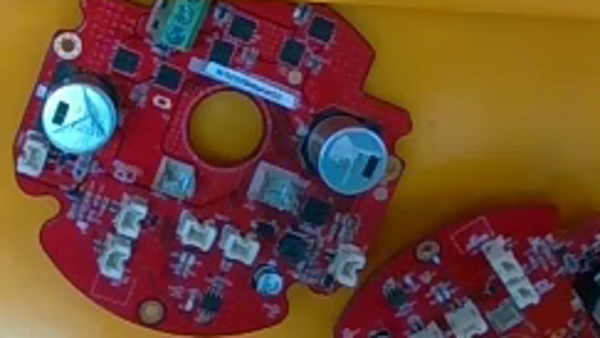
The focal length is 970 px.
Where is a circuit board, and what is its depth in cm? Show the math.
Pixel: (107, 117)
Endpoints: (15, 154), (397, 178)
Apparent size = sqrt((397 - 15)^2 + (178 - 154)^2) = 383 px
Actual size ≈ 9.3 cm
Depth = focal length * actual size / apparent size = 970 * 9.3 / 383 = 23.6 cm
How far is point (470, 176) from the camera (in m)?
0.250
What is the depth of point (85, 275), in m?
0.238
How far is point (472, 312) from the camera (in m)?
0.250
